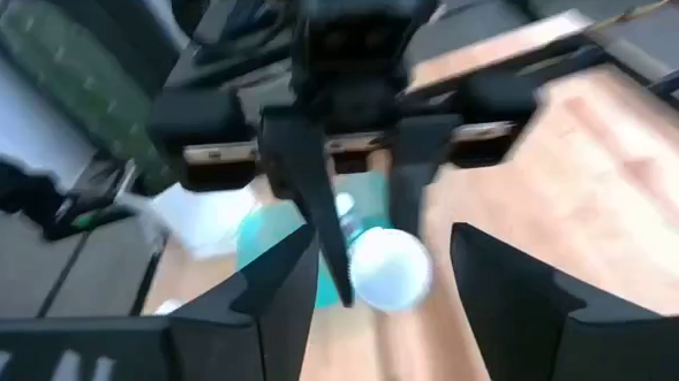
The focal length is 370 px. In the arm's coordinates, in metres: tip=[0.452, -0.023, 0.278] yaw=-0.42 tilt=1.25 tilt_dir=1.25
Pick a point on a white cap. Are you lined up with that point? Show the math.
White cap: at (389, 254)
Where the gripper would land if lowered straight down: (405, 273)
Offset right in the image ≈ -0.004 m
Offset up in the image ≈ 0.006 m
Image right, in the arm's axes = (cos(yaw), sin(yaw)) = (cos(-0.42), sin(-0.42)) = (0.913, -0.408)
Image up, in the arm's axes = (-sin(yaw), cos(yaw)) = (0.408, 0.913)
Move = offset right · image right + offset up · image up = -0.004 · (0.913, -0.408) + 0.006 · (0.408, 0.913) = (-0.001, 0.007) m
Goal = tip + move = (0.452, -0.023) + (-0.001, 0.007) = (0.451, -0.016) m
Length of the move = √((-0.001)² + 0.007²) = 0.007 m
Lined up (within 0.02 m)? 0.007 < 0.02, so yes
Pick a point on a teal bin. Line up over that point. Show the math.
Teal bin: at (273, 221)
Where the gripper would land if lowered straight down: (405, 273)
Offset right in the image ≈ -0.186 m
Offset up in the image ≈ 0.249 m
Image right, in the arm's axes = (cos(yaw), sin(yaw)) = (cos(-0.42), sin(-0.42)) = (0.913, -0.408)
Image up, in the arm's axes = (-sin(yaw), cos(yaw)) = (0.408, 0.913)
Move = offset right · image right + offset up · image up = -0.186 · (0.913, -0.408) + 0.249 · (0.408, 0.913) = (-0.068, 0.303) m
Goal = tip + move = (0.452, -0.023) + (-0.068, 0.303) = (0.384, 0.280) m
Length of the move = √((-0.068)² + 0.303²) = 0.311 m
Lined up before moving (within 0.02 m)? 0.311 ≥ 0.02, so no
